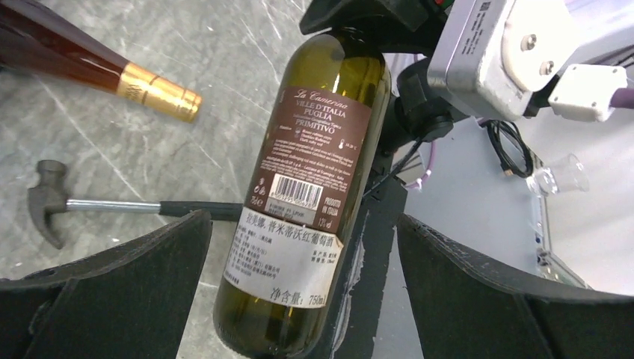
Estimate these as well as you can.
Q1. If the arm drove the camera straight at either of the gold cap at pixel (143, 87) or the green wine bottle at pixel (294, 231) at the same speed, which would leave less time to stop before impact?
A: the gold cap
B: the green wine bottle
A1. B: the green wine bottle

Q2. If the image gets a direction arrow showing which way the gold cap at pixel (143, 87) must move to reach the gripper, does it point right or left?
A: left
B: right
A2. B: right

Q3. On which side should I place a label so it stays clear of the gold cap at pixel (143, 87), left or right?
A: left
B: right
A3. B: right

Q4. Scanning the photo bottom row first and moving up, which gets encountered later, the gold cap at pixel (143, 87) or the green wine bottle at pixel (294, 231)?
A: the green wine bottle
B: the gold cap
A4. B: the gold cap

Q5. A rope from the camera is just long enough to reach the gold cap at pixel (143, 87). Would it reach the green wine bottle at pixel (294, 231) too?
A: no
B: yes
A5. B: yes

